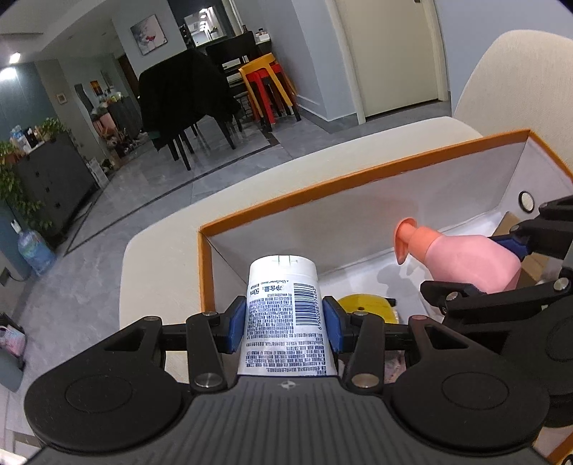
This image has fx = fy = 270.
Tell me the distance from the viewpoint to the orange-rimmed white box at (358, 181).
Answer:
16.8 centimetres.
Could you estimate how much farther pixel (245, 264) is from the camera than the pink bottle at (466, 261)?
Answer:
8.3 centimetres.
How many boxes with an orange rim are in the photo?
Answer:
One box
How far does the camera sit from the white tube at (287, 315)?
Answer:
12.5 centimetres.
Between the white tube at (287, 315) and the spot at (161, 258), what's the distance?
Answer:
25.7 centimetres.
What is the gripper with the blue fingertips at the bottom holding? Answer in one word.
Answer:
Bottle
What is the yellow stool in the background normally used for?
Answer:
It is normally used for sitting on.
